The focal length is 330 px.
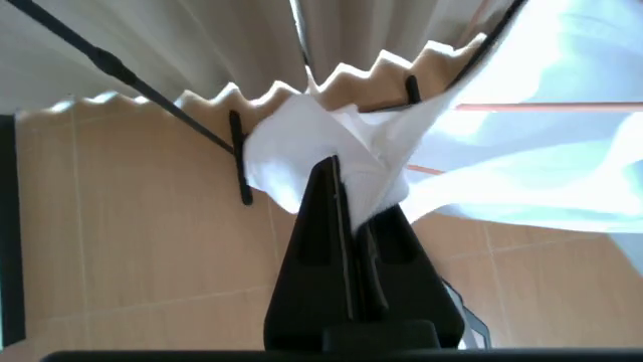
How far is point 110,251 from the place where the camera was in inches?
53.16

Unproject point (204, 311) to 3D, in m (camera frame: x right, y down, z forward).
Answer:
(-0.449, 0.512, 1.288)

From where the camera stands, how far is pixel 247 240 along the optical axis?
1.329 metres

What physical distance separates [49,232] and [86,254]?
0.651 ft

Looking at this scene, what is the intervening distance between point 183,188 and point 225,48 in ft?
2.058

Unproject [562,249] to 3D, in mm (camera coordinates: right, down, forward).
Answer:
(938, 262, 1245)

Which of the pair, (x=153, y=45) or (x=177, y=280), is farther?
(x=177, y=280)

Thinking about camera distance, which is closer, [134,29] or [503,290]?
[134,29]

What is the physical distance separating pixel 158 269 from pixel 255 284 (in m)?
0.406

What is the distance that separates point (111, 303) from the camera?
131.1 centimetres

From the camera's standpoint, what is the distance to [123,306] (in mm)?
1306

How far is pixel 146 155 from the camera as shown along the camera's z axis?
142.2 cm

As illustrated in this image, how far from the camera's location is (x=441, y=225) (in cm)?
129.1

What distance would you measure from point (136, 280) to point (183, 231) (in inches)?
10.52

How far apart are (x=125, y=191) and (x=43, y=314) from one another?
57.4cm

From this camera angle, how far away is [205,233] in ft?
4.409

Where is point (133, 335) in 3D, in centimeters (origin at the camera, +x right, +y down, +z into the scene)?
(-73.0, 60.7, 128.3)

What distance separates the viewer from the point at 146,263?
1.333m

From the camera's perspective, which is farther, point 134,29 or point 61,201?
point 61,201

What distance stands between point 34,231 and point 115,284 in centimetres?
43.3

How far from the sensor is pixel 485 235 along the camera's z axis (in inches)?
50.14
